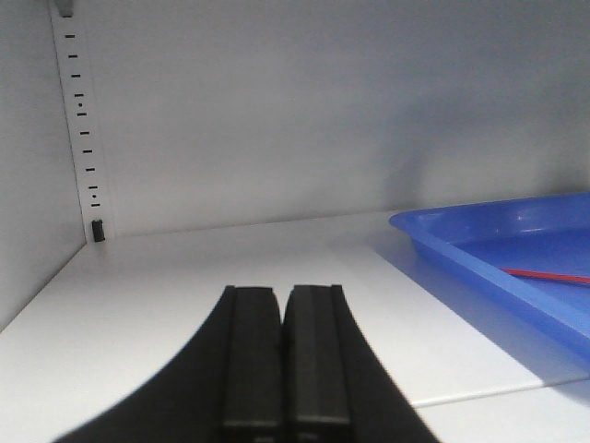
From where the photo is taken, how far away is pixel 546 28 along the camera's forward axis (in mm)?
561

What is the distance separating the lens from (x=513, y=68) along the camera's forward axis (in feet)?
1.851

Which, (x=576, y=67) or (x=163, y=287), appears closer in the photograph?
(x=163, y=287)

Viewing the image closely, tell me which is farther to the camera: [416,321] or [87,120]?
[87,120]

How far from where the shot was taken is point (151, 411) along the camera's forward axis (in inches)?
2.63

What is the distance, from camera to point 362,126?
1.797ft

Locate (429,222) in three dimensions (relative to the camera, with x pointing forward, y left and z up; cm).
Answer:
(40.8, -13.0, -2.0)

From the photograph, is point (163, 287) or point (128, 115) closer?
point (163, 287)

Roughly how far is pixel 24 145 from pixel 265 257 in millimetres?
224

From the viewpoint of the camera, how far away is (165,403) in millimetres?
69

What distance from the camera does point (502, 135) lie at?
58.0 centimetres

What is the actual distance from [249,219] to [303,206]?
0.224ft

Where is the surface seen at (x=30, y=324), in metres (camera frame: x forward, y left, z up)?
(0.315, 0.173, -0.085)

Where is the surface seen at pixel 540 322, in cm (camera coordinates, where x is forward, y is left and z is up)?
(24.2, -13.6, -6.4)

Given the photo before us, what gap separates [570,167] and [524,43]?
0.579 ft

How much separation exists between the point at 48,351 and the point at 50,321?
4.5 cm

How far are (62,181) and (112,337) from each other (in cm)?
22.9

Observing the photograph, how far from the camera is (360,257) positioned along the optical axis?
0.404 metres

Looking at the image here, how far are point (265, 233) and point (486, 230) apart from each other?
220mm

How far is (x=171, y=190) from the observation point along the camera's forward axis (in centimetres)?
52.5

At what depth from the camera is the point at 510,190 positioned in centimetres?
59.8

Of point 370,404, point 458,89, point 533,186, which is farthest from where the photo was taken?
point 533,186

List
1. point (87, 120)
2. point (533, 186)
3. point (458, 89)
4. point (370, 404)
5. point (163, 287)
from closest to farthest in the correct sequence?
point (370, 404)
point (163, 287)
point (87, 120)
point (458, 89)
point (533, 186)
